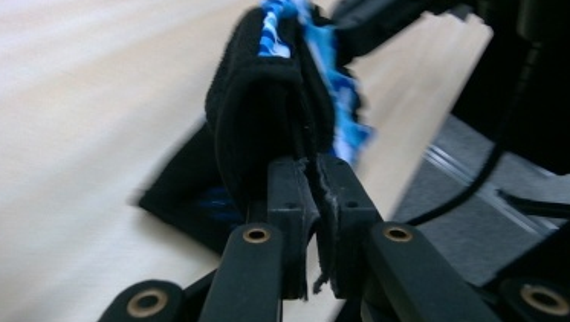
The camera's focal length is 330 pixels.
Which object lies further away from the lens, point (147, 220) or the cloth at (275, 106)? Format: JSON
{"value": "point (147, 220)"}
